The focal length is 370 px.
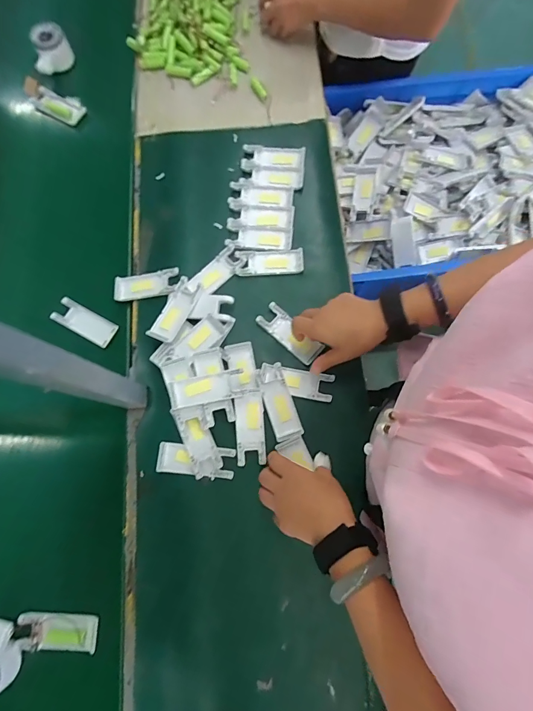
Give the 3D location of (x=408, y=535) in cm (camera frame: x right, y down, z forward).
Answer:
(9.1, 11.5, 23.6)

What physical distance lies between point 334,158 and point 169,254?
0.398 metres

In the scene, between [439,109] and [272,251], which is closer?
[272,251]

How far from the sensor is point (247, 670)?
0.467m

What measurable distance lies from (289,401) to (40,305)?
1.093 m

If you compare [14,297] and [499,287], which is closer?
[499,287]

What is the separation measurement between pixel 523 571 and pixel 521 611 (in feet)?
0.056

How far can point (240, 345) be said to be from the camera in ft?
1.809

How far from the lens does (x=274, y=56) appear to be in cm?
69.2

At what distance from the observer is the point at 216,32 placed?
0.687 meters

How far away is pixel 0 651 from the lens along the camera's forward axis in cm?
46.3

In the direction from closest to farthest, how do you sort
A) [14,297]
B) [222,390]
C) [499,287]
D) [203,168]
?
[499,287]
[222,390]
[203,168]
[14,297]

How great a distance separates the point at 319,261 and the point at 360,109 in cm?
37.4

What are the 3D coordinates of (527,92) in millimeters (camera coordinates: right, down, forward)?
(498, -502, 705)

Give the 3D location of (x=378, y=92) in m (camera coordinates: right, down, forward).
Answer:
(0.221, -0.518, 0.726)

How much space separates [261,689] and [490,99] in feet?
3.516

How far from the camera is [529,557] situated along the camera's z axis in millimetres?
180

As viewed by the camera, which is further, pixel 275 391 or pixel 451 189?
pixel 451 189

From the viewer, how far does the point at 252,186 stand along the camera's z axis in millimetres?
622

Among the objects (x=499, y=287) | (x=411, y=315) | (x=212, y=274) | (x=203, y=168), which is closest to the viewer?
(x=499, y=287)

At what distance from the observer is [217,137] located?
0.659 meters

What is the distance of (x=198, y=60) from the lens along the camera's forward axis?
2.232 feet

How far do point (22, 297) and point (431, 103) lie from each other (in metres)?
1.264
